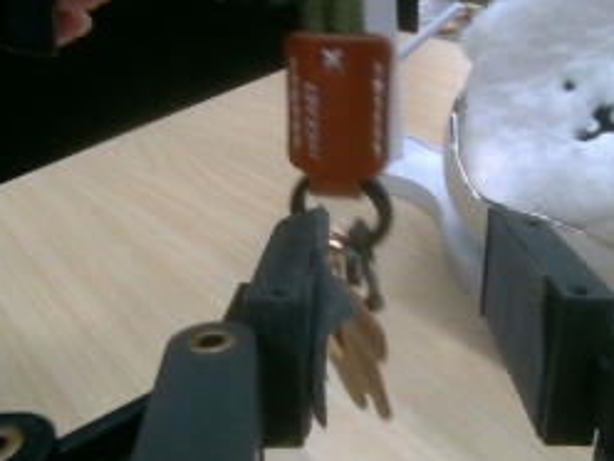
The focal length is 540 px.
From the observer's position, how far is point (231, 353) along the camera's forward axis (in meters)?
0.07

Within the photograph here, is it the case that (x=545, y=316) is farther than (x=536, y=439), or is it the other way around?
(x=536, y=439)

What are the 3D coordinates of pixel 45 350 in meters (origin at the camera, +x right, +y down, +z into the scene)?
(-0.129, 0.060, 0.283)

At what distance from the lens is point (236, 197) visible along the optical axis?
376 millimetres

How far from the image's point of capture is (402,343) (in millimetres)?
254

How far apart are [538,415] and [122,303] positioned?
0.26m

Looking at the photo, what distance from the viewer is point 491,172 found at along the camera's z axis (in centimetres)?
23.4

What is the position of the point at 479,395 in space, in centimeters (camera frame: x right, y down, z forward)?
(7.4, 7.0, 22.5)

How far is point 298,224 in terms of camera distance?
0.327ft

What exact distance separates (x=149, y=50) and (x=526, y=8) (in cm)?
45.2

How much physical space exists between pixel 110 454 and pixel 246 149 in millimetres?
375

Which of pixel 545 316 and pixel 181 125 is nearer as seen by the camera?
pixel 545 316

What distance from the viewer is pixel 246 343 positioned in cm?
7.0

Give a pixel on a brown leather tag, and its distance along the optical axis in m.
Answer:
[337, 130], 0.114 m

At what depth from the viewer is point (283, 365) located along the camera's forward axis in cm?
7.6

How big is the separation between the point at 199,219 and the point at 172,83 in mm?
302

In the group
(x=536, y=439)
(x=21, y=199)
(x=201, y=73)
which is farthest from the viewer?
(x=201, y=73)

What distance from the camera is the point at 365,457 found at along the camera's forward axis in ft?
0.69
